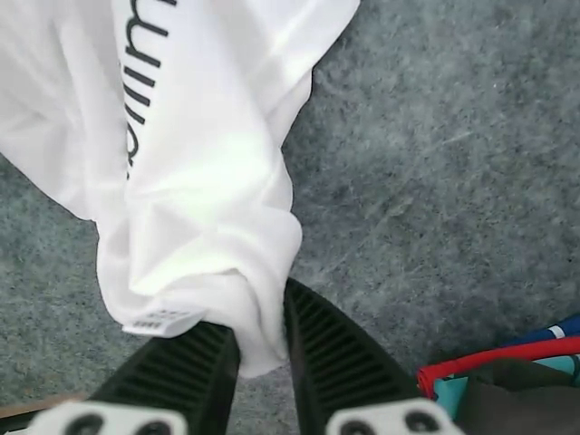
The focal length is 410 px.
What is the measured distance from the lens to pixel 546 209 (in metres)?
0.201

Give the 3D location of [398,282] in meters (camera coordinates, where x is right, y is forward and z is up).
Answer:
(0.057, 0.211, -0.035)

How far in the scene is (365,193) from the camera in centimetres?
19.4

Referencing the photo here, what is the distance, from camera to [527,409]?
164 millimetres

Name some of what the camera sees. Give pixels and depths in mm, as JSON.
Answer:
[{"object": "small label", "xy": [164, 319], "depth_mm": 99}]

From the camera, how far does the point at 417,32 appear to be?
0.171 m

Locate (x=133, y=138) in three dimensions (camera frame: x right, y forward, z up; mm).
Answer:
(-50, 134, 25)

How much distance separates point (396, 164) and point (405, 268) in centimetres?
5.5

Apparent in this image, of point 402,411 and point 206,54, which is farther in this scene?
point 206,54

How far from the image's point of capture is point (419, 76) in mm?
177

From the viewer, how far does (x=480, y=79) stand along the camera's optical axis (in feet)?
0.587

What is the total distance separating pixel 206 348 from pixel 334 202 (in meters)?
0.113

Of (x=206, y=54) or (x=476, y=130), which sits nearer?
(x=206, y=54)

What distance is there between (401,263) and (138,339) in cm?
14.2

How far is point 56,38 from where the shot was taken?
144 mm

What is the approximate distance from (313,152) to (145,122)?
0.261ft

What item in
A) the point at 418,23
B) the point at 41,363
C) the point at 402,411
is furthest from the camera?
the point at 41,363

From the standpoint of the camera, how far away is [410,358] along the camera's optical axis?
22.7 cm
